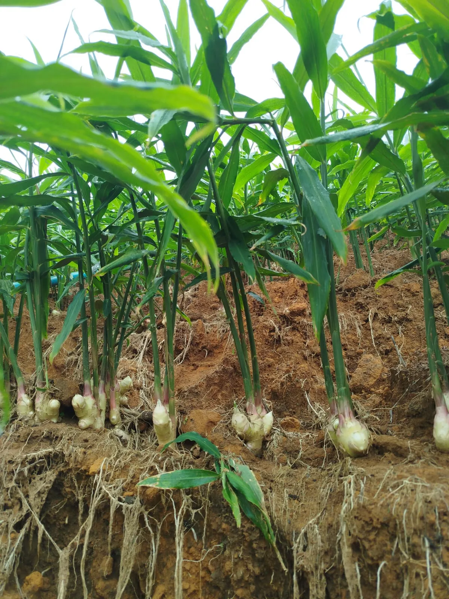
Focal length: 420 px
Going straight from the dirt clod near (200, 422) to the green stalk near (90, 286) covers 14 inches.
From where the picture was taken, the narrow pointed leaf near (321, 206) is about 24 inches away.
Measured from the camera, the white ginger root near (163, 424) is 31 inches away.
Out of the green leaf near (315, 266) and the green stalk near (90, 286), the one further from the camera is the green stalk.
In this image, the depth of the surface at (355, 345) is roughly 48 inches.
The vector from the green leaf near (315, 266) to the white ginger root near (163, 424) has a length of 16 inches.
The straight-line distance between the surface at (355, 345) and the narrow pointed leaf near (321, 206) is 28 inches.
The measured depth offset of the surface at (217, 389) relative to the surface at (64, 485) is 12 inches.
